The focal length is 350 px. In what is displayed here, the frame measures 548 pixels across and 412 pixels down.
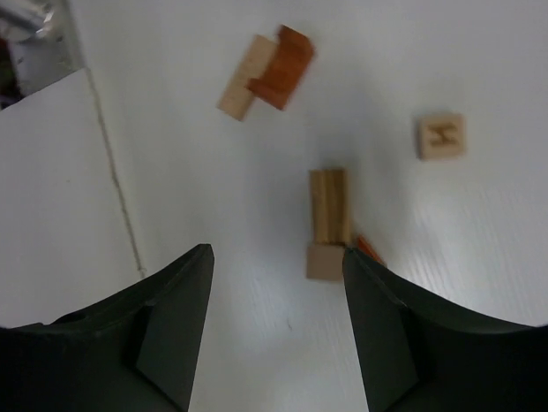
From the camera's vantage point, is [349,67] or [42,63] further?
[42,63]

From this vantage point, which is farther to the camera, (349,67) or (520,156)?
(349,67)

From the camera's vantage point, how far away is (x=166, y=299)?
0.096 metres

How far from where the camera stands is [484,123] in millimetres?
269

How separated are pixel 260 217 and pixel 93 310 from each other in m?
0.243

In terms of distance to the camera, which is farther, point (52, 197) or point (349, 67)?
point (52, 197)

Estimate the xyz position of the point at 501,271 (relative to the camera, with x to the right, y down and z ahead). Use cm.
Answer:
(17.9, 5.2, 26.7)

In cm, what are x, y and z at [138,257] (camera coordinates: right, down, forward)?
(-14.1, 5.4, 36.4)

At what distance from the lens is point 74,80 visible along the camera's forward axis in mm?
378

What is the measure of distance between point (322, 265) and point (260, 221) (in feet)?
0.250

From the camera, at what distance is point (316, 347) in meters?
0.311

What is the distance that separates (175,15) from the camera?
1.138 ft

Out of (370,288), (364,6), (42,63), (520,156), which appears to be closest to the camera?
(370,288)

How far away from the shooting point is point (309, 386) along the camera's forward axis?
31.4cm

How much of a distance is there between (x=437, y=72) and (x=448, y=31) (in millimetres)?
34

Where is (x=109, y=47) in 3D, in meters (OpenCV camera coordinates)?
(-0.175, -0.169, 0.371)

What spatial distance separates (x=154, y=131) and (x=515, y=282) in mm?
351

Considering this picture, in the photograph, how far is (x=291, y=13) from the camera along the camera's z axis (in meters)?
0.312

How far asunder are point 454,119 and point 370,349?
0.669 feet

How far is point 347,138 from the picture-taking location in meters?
0.300

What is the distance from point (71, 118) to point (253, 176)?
8.61 inches

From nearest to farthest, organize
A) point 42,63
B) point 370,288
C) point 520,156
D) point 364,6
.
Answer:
point 370,288 < point 520,156 < point 364,6 < point 42,63

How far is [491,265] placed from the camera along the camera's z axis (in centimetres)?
26.9
